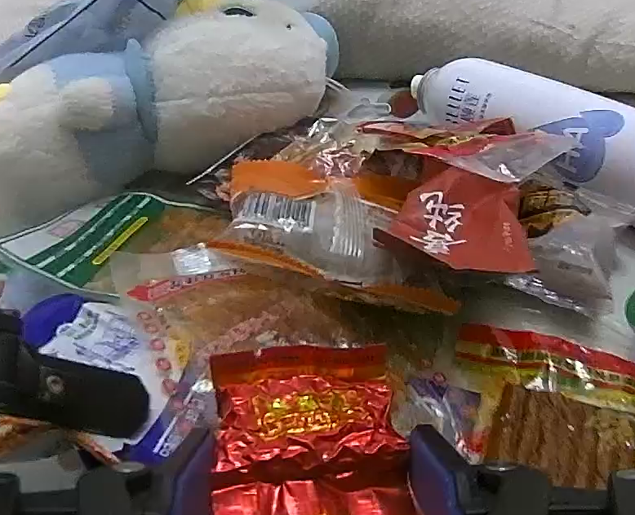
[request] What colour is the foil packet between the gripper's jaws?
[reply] Red
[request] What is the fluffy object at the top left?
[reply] A plush toy
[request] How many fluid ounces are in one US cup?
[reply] 8 fluid ounces
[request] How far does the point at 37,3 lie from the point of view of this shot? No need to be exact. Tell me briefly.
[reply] Close to 64 cm.
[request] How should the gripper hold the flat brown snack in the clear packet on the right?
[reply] Gently, so it doesn't get crushed
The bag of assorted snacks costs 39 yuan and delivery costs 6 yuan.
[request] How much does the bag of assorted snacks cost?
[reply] 39 yuan
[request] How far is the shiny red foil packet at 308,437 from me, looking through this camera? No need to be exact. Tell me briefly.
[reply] 14 cm from the camera.
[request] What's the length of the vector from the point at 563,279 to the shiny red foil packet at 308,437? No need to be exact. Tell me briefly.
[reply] Looks like 14 cm.
